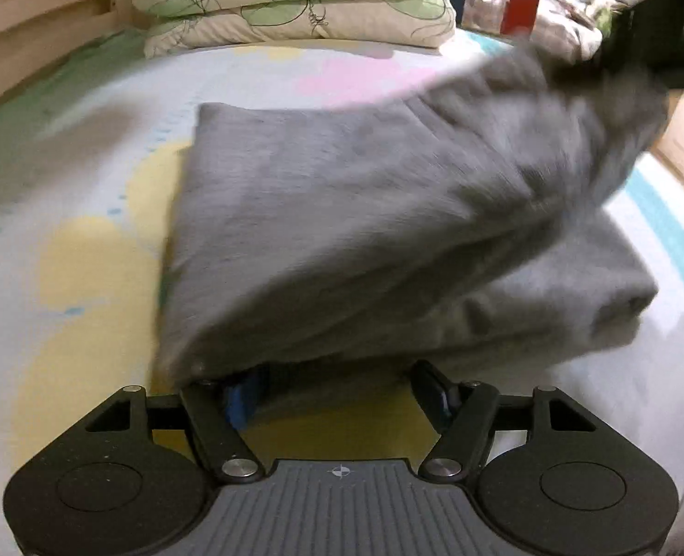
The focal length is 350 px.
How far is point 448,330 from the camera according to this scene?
0.455 ft

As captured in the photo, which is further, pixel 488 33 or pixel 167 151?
pixel 488 33

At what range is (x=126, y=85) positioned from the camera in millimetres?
411

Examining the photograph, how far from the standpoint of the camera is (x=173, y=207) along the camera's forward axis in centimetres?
19.9

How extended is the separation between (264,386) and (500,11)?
1481mm

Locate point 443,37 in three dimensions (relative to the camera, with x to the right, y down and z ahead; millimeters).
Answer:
(216, -515, 573)

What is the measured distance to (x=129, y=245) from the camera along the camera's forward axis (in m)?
0.176

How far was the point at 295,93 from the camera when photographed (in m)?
0.337

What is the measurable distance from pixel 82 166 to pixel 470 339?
345 millimetres

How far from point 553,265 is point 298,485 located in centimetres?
17.7

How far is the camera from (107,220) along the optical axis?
0.625ft

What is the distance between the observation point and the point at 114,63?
558mm

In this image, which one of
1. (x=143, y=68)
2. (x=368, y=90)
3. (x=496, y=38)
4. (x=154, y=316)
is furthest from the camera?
(x=496, y=38)

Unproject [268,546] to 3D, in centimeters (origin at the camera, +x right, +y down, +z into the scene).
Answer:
(-1.1, 4.0, 3.9)

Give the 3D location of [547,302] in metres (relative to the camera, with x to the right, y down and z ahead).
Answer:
(0.104, 0.012, 0.151)

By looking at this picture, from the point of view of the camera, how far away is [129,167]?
0.766ft

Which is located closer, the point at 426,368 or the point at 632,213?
the point at 426,368

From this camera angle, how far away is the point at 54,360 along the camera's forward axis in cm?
12.3

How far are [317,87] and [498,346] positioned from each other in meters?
0.342

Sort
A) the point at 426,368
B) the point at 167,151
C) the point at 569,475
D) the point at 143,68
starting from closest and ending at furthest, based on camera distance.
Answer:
the point at 569,475 → the point at 426,368 → the point at 167,151 → the point at 143,68

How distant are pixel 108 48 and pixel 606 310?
122.2 cm

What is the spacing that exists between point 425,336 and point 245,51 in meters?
0.596

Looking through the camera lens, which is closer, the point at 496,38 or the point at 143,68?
the point at 143,68
